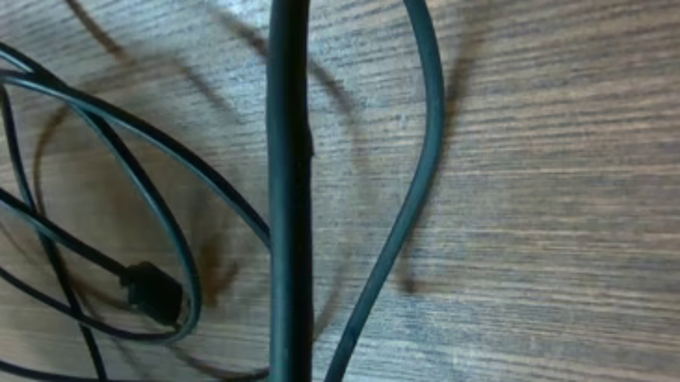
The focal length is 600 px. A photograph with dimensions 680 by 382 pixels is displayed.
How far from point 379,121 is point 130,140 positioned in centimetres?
8.9

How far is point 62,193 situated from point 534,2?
17.7 centimetres

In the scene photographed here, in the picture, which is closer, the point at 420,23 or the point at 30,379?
the point at 420,23

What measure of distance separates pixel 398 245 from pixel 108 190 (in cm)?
11.0

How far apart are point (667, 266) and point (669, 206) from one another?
1.3 cm

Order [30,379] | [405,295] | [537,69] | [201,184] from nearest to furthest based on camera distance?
1. [537,69]
2. [405,295]
3. [201,184]
4. [30,379]

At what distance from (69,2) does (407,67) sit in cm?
11.8

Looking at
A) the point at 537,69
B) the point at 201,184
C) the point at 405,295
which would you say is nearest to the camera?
the point at 537,69

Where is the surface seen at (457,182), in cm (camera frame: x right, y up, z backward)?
(2.7, 0.2, -14.5)

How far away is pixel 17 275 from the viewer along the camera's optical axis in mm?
252

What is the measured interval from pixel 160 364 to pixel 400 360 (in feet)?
0.330

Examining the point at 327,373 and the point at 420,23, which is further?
the point at 327,373

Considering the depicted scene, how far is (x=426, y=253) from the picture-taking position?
0.154 meters

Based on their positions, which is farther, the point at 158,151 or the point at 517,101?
the point at 158,151

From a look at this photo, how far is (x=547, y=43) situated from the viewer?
0.417 ft

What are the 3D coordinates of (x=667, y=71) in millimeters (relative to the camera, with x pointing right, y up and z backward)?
(61, 23, -119)

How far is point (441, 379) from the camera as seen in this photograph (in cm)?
16.3

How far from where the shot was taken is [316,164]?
16.2cm

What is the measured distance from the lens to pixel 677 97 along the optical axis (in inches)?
4.69

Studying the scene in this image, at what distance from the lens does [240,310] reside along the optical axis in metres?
0.192

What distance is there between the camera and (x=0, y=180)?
237mm

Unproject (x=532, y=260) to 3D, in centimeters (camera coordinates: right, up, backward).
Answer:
(4.4, -1.6, -14.2)

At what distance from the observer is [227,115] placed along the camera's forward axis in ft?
0.563
